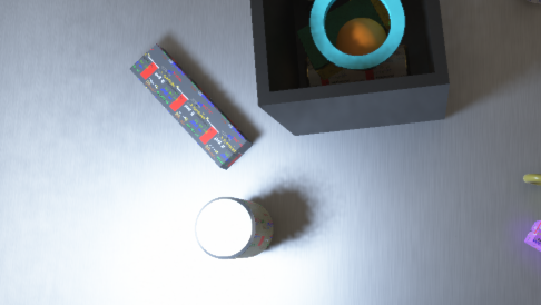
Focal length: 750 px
<question>Roughly how far is the surface at 139,166 from the can at pixel 233,228 in the actual scene? Answer in centimeters. Round it.</question>
<answer>21</answer>
<question>Can you tell how much farther the camera is from the surface at 168,53 than from the surface at 371,32? Answer in centimeters. Round it.</question>
<answer>20</answer>
<question>Range to the box at pixel 192,107? Answer in centimeters. Round it.</question>
<answer>100</answer>
